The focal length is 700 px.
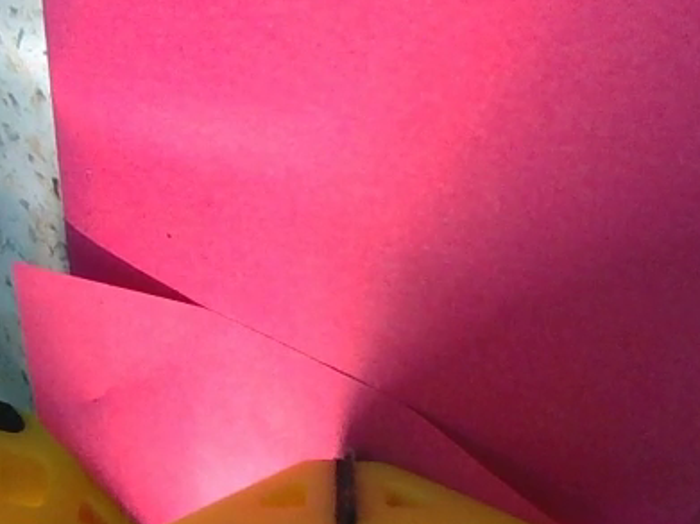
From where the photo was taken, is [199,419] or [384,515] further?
[199,419]

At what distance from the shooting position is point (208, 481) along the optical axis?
11.4cm

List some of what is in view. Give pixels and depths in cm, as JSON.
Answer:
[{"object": "paper", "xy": [480, 126], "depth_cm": 6.6}]

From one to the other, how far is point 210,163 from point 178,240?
15 millimetres

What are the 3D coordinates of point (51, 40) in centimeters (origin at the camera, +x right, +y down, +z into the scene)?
(-4.3, -3.2, 9.9)

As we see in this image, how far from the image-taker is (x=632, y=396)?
0.219 ft

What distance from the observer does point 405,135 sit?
0.070 m

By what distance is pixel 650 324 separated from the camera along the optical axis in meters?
0.063

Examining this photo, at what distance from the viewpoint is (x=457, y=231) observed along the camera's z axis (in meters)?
0.071

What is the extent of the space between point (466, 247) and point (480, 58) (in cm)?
1.9

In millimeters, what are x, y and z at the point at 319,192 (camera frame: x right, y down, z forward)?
(-3, -8, 79)

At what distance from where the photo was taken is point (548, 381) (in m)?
0.071

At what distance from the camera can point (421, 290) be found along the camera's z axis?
76mm

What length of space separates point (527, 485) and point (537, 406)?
0.010m

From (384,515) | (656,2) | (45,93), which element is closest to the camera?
(656,2)

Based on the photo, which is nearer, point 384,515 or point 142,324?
point 384,515

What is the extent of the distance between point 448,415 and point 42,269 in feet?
0.265

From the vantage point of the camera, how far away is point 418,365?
0.080m
